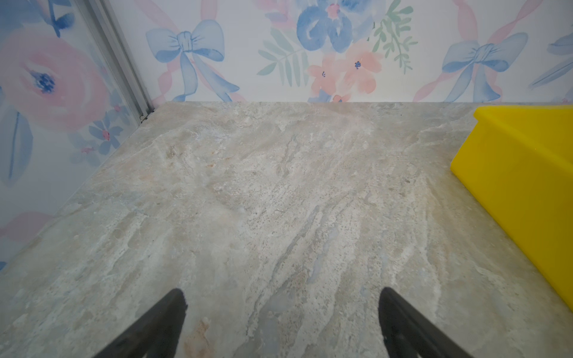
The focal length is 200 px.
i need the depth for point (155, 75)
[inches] Estimated at 16.2 in.
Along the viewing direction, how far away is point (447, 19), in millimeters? 365 mm or so.
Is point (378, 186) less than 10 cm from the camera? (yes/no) No.
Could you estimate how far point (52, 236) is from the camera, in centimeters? 20.6 cm, roughly.
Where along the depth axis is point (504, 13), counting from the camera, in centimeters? Estimated at 36.0 cm.
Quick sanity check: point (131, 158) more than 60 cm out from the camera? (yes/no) No.
